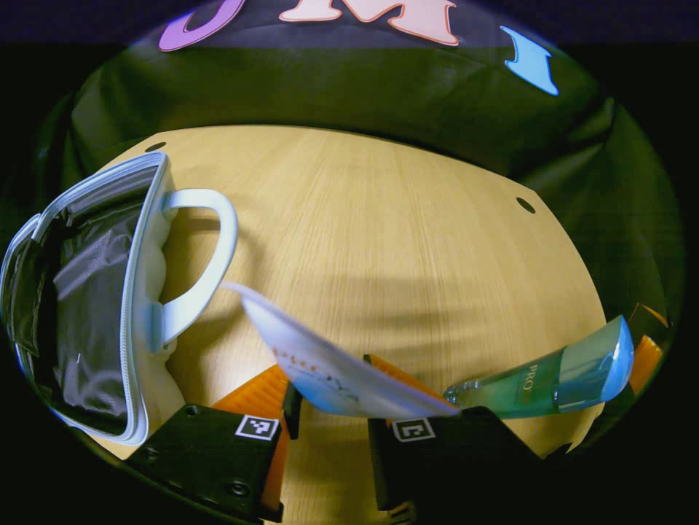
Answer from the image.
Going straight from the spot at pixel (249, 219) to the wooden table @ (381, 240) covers 0.140 metres.
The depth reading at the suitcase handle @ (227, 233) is 0.138 metres.
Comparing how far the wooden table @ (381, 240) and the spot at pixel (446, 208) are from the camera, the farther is the spot at pixel (446, 208).
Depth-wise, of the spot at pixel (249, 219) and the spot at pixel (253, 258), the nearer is the spot at pixel (253, 258).
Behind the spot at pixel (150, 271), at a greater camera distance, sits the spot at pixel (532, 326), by 0.077 metres.
